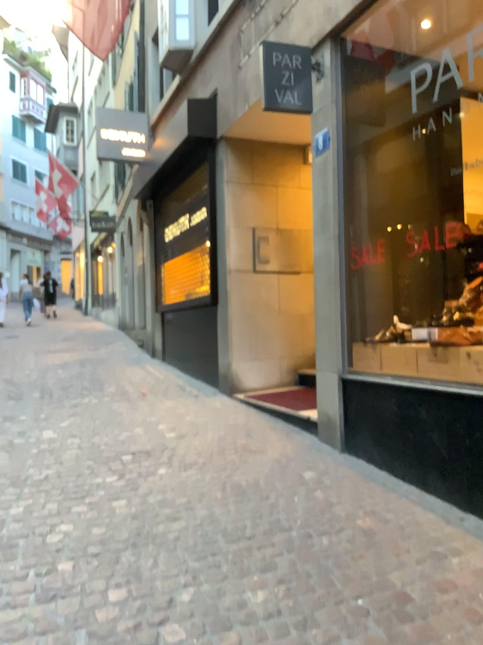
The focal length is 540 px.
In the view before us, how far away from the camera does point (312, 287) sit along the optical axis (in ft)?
14.1

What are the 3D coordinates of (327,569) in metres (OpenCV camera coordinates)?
(0.38, 1.10, 2.35)

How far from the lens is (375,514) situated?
114 inches

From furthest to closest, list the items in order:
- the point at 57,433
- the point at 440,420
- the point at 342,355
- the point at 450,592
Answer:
the point at 57,433
the point at 342,355
the point at 440,420
the point at 450,592

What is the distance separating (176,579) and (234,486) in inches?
41.9

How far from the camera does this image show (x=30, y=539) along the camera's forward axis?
2664mm

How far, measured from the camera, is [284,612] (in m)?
2.07

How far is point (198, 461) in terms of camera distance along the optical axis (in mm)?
3773

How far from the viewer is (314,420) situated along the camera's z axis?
442cm

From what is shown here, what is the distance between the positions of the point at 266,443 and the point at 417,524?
5.07 feet

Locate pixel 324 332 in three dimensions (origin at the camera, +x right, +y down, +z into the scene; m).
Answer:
(0.65, 0.13, 4.18)

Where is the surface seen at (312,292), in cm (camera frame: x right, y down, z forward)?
(57, -18, 430)

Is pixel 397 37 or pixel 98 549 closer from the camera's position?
pixel 98 549

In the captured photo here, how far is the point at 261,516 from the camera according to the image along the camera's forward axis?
2.89 metres

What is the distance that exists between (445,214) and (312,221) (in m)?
1.17

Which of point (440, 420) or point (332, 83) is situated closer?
point (440, 420)

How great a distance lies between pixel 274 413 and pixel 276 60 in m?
2.95

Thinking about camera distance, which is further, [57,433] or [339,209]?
[57,433]

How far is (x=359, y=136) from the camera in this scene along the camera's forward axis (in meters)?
4.16

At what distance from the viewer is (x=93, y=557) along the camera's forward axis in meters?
2.48

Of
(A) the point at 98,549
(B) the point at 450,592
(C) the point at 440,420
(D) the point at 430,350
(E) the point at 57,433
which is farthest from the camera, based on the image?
(E) the point at 57,433

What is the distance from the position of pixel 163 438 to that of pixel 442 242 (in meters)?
2.75

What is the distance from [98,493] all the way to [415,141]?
3494mm
